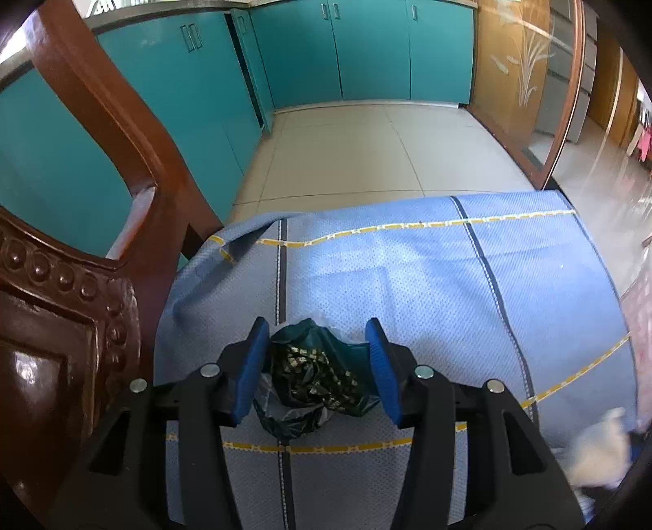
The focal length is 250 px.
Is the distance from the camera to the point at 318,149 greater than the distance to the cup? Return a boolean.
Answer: I can't tell, because I don't see any cup.
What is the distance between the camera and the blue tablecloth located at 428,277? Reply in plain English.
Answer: Looks like 0.170 meters.
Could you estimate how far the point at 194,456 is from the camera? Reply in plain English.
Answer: 0.041 meters.
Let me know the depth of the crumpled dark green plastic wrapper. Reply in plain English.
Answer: 0.107 meters or so.
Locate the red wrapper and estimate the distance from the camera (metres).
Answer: There isn't a red wrapper in this view.
